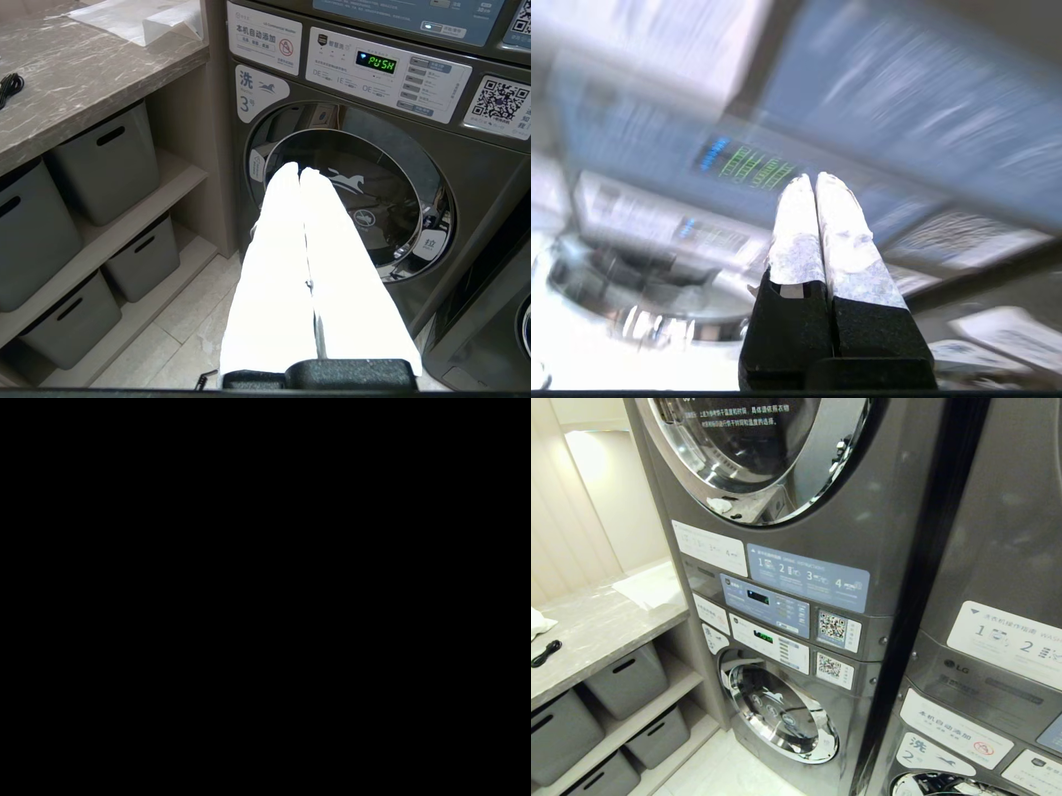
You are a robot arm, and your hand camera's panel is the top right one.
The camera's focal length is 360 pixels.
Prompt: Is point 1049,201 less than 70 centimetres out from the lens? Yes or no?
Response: yes

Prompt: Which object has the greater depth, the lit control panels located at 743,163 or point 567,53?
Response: It would be the lit control panels located at 743,163.

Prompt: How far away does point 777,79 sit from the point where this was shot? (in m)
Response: Close to 0.190 metres.

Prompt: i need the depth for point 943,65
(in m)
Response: That's 0.176 metres.

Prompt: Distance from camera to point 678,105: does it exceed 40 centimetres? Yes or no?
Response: no

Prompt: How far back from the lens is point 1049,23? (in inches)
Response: Estimated at 6.2 inches.

